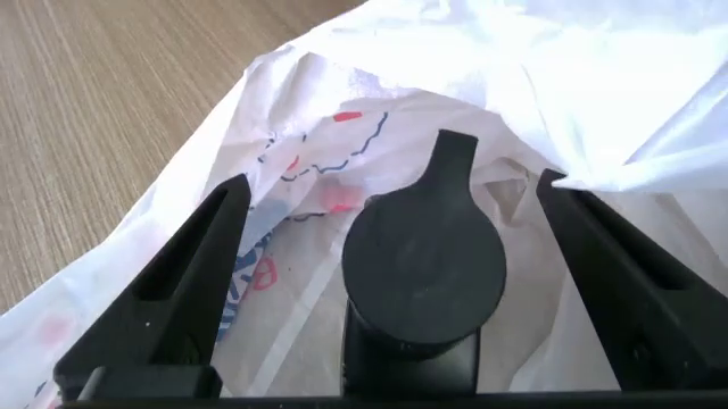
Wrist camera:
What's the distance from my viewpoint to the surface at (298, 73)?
~13.7 centimetres

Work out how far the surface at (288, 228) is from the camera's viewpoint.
~20.8 centimetres

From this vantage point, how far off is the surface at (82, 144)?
~24.9 centimetres

